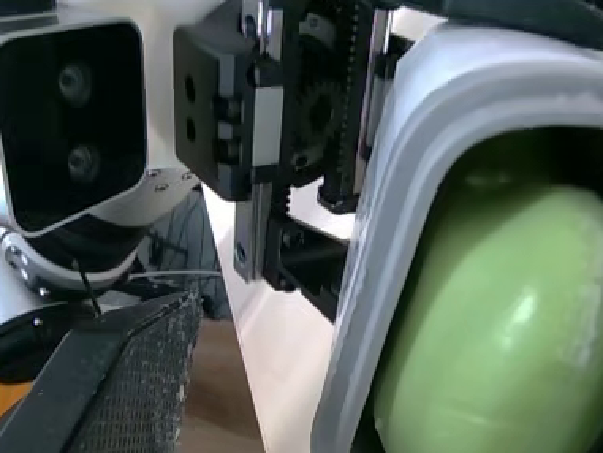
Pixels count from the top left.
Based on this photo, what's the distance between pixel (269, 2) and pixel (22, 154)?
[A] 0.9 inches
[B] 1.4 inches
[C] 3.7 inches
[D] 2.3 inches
D
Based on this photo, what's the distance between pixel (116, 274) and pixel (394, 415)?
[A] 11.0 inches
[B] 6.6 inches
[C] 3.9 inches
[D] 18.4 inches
A
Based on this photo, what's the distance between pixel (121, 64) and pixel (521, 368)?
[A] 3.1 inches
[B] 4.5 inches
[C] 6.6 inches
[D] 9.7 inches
B
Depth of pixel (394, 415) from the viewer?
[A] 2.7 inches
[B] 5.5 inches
A
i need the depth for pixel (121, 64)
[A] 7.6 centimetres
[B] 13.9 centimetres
B
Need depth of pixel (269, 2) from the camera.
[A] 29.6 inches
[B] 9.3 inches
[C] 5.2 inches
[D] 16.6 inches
C
